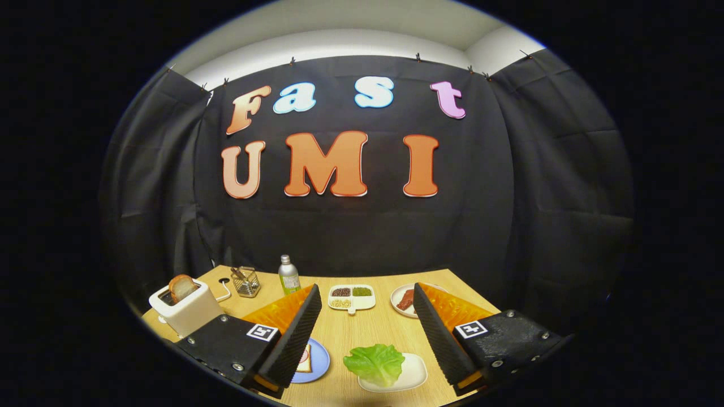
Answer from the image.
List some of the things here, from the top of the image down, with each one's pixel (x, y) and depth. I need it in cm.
- orange letter: [250, 102], 68.2 cm
- orange letter: [229, 155], 72.3 cm
- orange letter: [344, 156], 72.6 cm
- orange letter: [420, 183], 76.1 cm
- clear plastic bottle: [288, 272], 48.7 cm
- metal wire basket: [245, 280], 48.2 cm
- white divided dish: [360, 303], 52.5 cm

